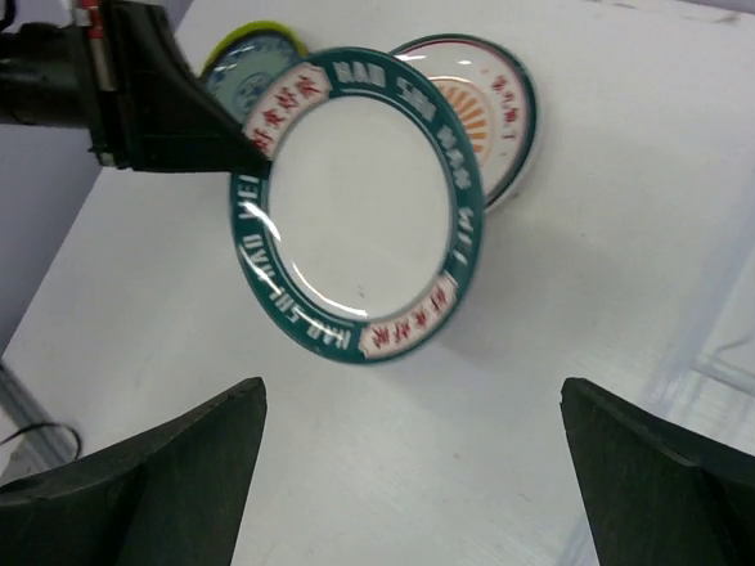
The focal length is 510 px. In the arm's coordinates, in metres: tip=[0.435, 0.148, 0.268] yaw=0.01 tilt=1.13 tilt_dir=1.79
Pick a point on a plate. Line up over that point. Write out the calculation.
Plate: pixel (355, 206)
Going straight down, the gripper lands at: (552, 420)
Error right in the picture ≈ -0.102 m
Error up in the picture ≈ 0.142 m
Picture right, in the arm's axes = (cos(yaw), sin(yaw)) = (cos(0.01), sin(0.01)) = (1.000, 0.010)
Picture up, in the arm's axes = (-sin(yaw), cos(yaw)) = (-0.010, 1.000)
Move = error right * picture right + error up * picture up = -0.102 * (1.000, 0.010) + 0.142 * (-0.010, 1.000) = (-0.103, 0.141) m
Target = tip + move = (0.435, 0.148) + (-0.103, 0.141) = (0.332, 0.289) m
Length of the move = sqrt((-0.103)^2 + 0.141^2) = 0.175 m
Lined up before moving (within 0.02 m)? 0.175 >= 0.02, so no
